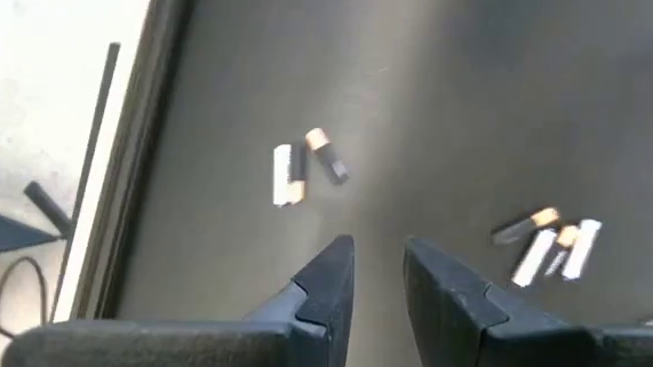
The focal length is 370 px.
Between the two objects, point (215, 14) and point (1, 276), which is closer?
point (215, 14)

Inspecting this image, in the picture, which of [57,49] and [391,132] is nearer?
[391,132]

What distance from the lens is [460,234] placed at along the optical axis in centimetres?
26.6

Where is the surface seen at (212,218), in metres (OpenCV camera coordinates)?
(-0.090, 0.028, 0.297)

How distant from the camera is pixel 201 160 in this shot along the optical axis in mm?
299

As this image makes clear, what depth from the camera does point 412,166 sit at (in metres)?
0.273

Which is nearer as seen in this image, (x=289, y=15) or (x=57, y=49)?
(x=289, y=15)

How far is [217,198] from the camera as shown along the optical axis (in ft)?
0.971

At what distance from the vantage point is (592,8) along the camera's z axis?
0.258m

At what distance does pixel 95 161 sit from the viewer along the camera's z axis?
29.2cm

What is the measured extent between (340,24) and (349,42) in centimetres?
1.6

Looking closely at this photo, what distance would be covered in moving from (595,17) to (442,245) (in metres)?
0.198

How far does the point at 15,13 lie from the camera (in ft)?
4.242

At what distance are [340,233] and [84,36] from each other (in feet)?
4.478

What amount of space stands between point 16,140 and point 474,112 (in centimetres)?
153.7

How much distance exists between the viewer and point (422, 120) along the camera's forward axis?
27.2 cm

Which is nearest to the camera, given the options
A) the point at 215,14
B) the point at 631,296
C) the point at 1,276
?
the point at 631,296

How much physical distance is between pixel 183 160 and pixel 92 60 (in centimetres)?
120.9

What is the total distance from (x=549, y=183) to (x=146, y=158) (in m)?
0.309

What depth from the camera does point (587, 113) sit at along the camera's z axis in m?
0.256

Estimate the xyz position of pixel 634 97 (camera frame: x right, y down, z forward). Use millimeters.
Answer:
(220, -61, 252)

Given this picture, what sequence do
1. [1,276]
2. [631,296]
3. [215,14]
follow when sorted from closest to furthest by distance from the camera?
[631,296]
[215,14]
[1,276]

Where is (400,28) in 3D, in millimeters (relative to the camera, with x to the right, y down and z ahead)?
(56, -116, 276)
